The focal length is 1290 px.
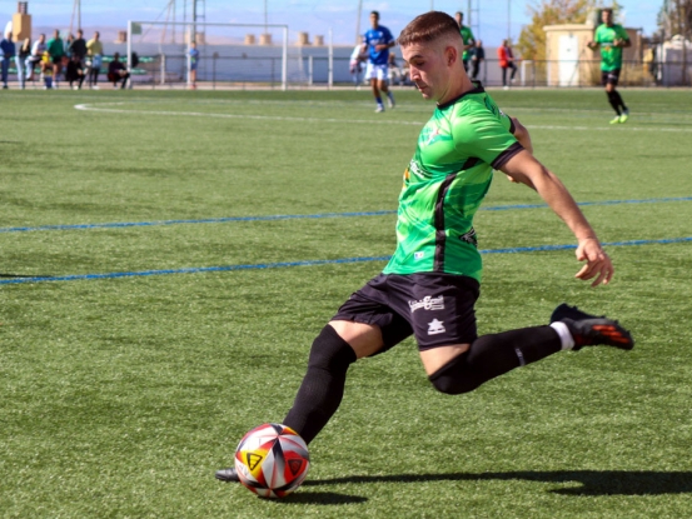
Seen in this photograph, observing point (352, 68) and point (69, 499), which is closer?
point (69, 499)

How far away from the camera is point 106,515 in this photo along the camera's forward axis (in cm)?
358

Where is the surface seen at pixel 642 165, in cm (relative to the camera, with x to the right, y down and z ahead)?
(335, -106, 1467)

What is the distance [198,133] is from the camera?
1991 cm

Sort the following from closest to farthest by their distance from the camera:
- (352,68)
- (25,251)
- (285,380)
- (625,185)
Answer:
(285,380)
(25,251)
(625,185)
(352,68)

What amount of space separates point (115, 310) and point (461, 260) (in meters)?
2.78

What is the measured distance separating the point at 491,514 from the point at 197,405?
1440 millimetres

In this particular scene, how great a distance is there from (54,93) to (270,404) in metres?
35.7

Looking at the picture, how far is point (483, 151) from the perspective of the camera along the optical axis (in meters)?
3.90

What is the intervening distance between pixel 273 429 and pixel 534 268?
162 inches

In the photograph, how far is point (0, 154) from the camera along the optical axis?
50.4ft

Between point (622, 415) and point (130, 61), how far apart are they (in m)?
41.5

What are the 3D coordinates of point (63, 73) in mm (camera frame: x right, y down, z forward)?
(-11819, -7793, 53971)

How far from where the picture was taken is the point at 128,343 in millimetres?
5685

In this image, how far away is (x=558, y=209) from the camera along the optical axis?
12.4ft

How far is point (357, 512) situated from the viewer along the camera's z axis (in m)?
3.66

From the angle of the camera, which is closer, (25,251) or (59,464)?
(59,464)

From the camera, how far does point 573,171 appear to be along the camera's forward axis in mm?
13972

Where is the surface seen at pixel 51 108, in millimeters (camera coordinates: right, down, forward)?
(-6408, -3299, 28137)

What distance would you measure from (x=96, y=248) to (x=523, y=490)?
5024 millimetres

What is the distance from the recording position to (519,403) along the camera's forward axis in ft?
15.7

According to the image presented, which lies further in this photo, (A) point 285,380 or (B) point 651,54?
(B) point 651,54

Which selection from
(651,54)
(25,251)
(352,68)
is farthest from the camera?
(651,54)
